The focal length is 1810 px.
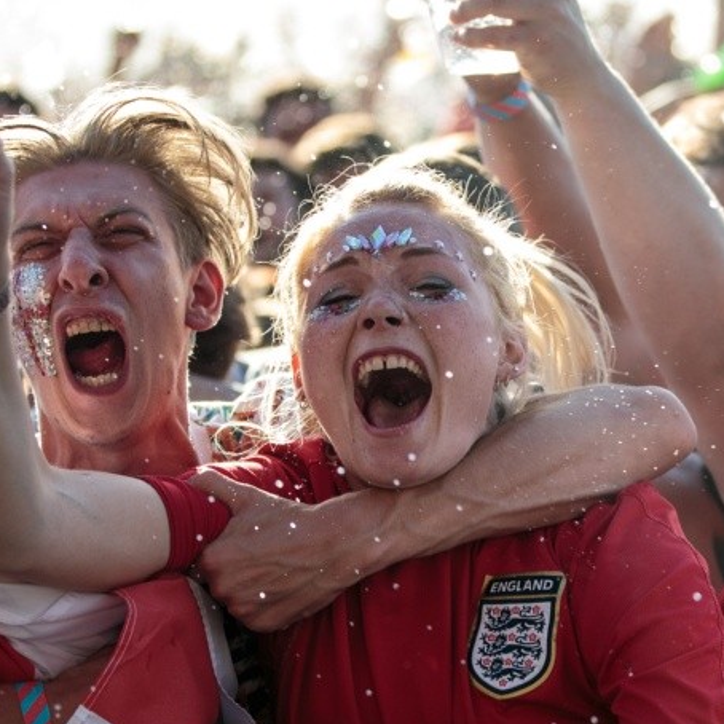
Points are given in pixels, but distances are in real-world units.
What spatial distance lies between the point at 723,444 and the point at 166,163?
1216 mm

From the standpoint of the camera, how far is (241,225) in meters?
3.36

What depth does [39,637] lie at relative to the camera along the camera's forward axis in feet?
8.24

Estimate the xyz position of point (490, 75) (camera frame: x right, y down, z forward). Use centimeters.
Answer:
(27, -61, 387)

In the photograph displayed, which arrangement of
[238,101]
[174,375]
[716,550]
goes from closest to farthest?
[174,375], [716,550], [238,101]

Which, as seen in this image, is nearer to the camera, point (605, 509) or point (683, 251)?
point (605, 509)

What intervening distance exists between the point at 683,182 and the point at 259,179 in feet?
7.87

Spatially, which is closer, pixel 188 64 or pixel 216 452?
pixel 216 452

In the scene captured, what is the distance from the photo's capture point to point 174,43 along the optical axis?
11.1m

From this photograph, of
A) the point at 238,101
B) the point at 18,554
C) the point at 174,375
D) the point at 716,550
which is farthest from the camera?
the point at 238,101

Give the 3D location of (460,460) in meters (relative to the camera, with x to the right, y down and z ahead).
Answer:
(0.15, 0.15, 2.68)

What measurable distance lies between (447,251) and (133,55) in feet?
15.0

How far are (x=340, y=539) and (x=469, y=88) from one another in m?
1.60

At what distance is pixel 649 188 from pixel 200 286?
84cm

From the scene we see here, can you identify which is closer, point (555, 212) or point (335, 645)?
point (335, 645)

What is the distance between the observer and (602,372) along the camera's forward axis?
3.18 metres

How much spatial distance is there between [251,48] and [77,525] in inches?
344

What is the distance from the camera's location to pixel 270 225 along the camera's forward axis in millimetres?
5582

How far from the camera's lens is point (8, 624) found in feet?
8.16

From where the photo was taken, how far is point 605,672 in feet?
7.97

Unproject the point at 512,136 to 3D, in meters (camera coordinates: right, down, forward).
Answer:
(0.32, -0.49, 3.91)

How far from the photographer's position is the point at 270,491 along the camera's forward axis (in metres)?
2.77

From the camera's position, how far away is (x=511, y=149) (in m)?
3.91
